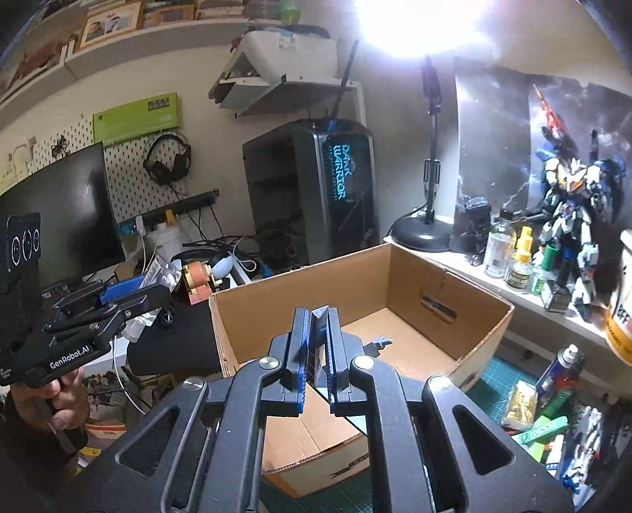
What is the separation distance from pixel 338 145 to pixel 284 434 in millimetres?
556

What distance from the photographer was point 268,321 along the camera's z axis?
0.389m

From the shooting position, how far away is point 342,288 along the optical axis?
43.5cm

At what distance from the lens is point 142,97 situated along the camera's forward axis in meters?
0.632

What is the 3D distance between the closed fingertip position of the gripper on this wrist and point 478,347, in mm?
187

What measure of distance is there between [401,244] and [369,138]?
0.283 m

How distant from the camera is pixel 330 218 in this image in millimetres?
550

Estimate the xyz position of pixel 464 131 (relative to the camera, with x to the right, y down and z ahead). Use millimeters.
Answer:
(270, -220, 334)

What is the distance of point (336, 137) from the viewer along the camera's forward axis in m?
0.499

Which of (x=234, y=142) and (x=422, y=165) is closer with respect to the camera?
(x=422, y=165)

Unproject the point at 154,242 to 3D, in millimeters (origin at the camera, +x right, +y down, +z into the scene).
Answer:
(-530, -41, 687)

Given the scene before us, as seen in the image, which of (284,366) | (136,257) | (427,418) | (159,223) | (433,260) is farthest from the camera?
(136,257)

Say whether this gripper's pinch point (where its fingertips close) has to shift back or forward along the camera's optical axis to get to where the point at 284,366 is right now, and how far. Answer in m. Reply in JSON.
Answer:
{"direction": "back", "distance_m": 0.050}

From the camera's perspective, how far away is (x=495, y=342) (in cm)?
24.1

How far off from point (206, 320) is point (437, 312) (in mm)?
498

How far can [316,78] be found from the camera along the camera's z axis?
49.2cm

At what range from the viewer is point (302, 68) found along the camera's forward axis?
48.6cm

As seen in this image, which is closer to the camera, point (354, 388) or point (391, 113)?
point (354, 388)

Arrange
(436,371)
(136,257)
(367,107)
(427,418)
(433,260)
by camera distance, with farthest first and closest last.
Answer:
1. (136,257)
2. (367,107)
3. (433,260)
4. (436,371)
5. (427,418)

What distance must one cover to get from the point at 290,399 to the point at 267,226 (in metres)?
0.829

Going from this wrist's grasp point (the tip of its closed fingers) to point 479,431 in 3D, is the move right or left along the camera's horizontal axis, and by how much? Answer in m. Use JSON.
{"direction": "right", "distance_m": 0.046}

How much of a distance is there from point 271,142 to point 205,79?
1.788 ft

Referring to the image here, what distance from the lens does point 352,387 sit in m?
0.072

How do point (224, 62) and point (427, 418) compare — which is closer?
point (427, 418)

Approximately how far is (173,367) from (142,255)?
0.624 meters

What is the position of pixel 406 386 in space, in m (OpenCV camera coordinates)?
(0.031, 0.045, 0.069)

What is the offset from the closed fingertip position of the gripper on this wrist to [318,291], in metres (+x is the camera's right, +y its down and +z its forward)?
(0.006, 0.026, 0.284)
